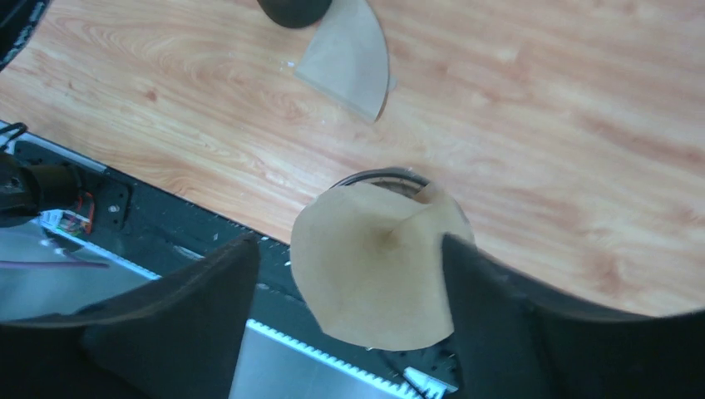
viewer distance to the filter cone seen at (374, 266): 21.7 centimeters
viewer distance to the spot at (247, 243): 13.0 centimeters
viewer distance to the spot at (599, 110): 36.4 centimeters
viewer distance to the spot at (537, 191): 38.8 centimeters
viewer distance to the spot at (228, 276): 10.9 centimeters
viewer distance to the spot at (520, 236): 39.9 centimeters
